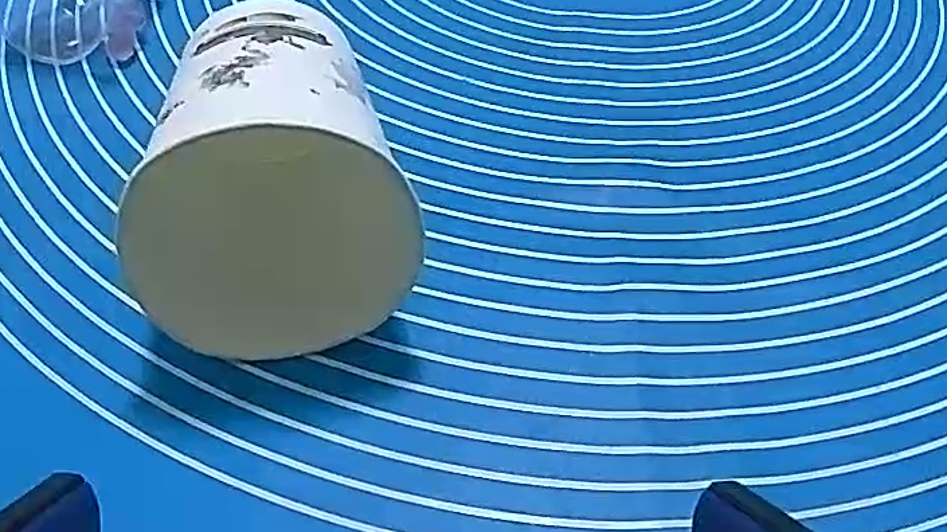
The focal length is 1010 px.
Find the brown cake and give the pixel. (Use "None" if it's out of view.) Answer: None
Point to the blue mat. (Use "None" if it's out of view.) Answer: (x=670, y=382)
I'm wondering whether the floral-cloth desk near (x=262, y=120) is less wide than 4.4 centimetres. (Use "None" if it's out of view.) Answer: None
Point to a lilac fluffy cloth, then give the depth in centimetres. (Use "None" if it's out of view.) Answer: None
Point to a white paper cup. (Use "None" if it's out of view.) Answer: (x=267, y=191)
